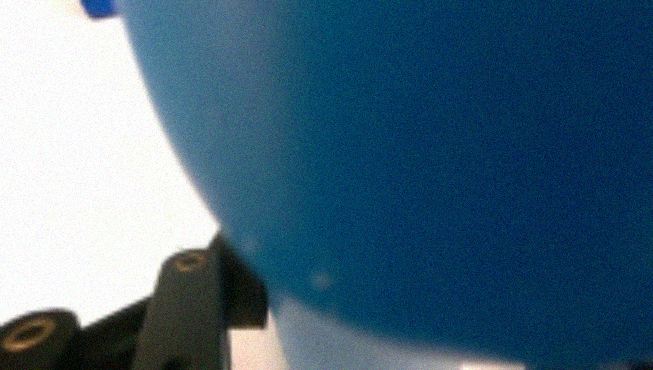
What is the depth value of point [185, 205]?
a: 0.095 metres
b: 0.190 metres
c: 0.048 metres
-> b
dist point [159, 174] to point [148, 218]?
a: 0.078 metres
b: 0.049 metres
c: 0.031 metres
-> c
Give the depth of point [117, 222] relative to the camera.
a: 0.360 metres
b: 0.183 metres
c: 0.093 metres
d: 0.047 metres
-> b
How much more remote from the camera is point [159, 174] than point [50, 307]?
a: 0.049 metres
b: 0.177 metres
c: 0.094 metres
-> a
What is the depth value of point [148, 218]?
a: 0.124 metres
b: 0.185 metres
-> b
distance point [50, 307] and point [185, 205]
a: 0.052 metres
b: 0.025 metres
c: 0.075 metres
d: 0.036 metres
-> c
